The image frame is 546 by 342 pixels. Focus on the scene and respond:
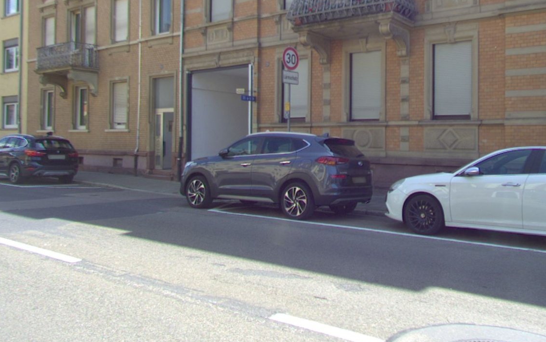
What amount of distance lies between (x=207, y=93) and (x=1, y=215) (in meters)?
9.13

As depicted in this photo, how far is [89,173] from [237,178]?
11768 millimetres

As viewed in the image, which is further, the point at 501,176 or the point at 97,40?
the point at 97,40

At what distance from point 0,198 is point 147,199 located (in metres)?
3.30

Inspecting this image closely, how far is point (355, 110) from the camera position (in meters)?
12.9

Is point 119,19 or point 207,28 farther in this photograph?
point 119,19

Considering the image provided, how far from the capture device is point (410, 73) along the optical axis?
11.6 metres

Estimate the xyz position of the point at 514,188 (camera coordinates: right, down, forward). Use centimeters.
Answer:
(345, 25, 661)

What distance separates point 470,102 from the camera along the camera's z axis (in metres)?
10.8

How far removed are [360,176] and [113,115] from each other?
1366 centimetres

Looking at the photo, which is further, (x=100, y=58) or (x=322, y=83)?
(x=100, y=58)

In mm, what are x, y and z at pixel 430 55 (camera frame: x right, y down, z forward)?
(3832, -2730, 11224)

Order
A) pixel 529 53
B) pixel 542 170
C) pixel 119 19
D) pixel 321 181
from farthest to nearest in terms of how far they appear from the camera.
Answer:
pixel 119 19, pixel 529 53, pixel 321 181, pixel 542 170

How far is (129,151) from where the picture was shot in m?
19.1

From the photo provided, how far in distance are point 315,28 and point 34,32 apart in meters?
17.1

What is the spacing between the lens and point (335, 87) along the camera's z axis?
13050 mm

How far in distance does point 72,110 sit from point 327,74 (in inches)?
520

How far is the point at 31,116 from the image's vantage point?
24.2m

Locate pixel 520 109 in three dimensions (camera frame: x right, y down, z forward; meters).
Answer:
(5.37, -1.26, 9.87)

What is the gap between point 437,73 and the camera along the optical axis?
11301 mm

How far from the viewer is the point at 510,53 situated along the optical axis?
9.90 m

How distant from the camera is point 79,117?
2187cm

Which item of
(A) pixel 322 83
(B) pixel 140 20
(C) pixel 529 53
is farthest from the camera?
(B) pixel 140 20
